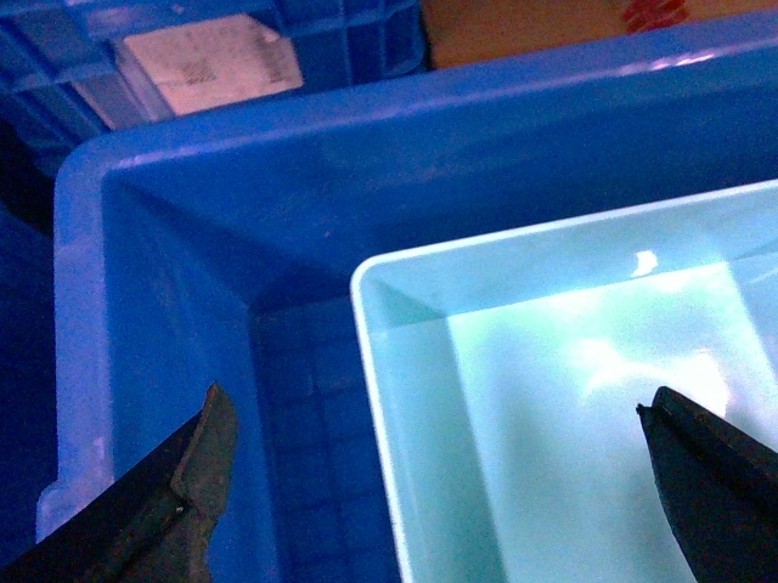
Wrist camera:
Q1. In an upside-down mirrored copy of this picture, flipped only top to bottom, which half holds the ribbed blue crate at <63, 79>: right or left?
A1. Left.

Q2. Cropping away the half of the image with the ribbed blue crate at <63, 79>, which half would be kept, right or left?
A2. Right.

